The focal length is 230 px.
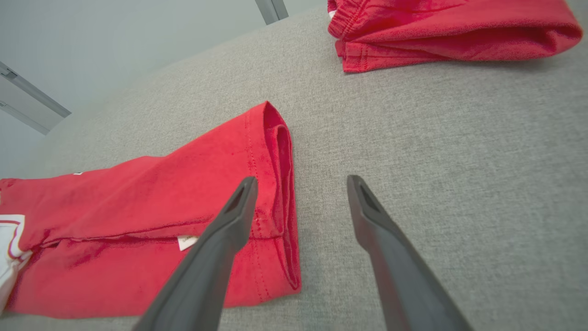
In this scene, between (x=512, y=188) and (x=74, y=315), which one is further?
(x=74, y=315)

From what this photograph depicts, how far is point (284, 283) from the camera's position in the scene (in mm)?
116

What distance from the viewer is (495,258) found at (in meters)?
0.102

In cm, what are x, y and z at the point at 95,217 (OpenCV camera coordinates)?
(-15.7, 4.2, 17.2)

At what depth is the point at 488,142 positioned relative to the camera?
0.127 metres

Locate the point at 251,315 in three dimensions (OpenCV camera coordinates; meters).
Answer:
(-0.026, 0.089, 0.131)

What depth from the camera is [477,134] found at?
13.1 centimetres

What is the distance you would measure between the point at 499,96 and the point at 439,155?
5.6cm

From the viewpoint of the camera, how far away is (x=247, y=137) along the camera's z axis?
150 millimetres

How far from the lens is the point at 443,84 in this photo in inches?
6.15

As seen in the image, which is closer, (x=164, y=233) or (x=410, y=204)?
(x=410, y=204)

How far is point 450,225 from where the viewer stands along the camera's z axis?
0.114 metres

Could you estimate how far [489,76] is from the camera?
0.483 feet

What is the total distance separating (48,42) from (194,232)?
996 mm

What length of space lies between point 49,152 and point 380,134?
57.1cm

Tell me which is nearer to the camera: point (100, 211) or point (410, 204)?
point (410, 204)

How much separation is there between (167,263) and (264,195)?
8.7 centimetres
